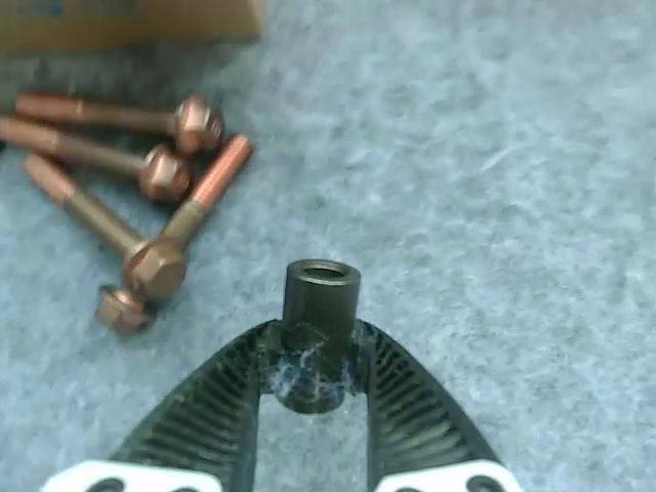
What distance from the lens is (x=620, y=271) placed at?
0.484 ft

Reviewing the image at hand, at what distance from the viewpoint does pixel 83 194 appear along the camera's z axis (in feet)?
0.514

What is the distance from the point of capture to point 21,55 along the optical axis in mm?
171

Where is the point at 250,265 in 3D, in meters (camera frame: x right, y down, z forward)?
(-0.031, 0.007, 0.159)

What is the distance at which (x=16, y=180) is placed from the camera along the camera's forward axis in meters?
0.169

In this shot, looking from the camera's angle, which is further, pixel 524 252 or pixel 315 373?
pixel 524 252

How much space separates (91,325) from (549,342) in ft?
0.508

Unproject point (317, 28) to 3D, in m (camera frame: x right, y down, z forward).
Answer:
(-0.008, -0.076, 0.161)

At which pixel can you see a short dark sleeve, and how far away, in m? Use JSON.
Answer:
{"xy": [322, 292], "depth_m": 0.101}

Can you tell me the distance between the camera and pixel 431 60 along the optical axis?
157mm

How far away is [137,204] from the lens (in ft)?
0.540

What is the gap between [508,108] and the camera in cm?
15.4

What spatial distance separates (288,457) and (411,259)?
77 millimetres

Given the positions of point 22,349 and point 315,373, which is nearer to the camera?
point 315,373

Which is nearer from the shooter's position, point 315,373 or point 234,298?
point 315,373

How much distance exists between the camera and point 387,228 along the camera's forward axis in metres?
0.155

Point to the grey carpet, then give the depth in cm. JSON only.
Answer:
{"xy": [492, 205], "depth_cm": 15.2}

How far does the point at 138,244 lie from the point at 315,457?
0.089m

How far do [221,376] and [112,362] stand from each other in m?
0.086
